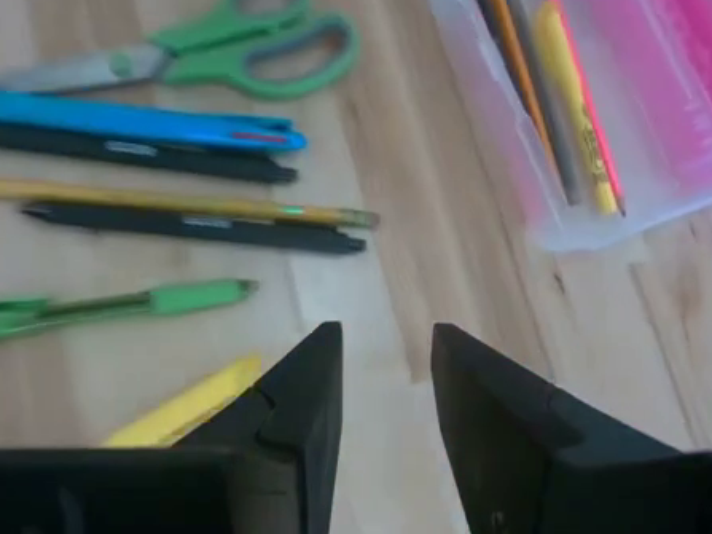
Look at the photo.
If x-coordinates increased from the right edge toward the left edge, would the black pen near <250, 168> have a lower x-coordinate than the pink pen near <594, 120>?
no
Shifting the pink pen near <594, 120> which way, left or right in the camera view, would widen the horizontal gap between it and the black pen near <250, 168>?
right
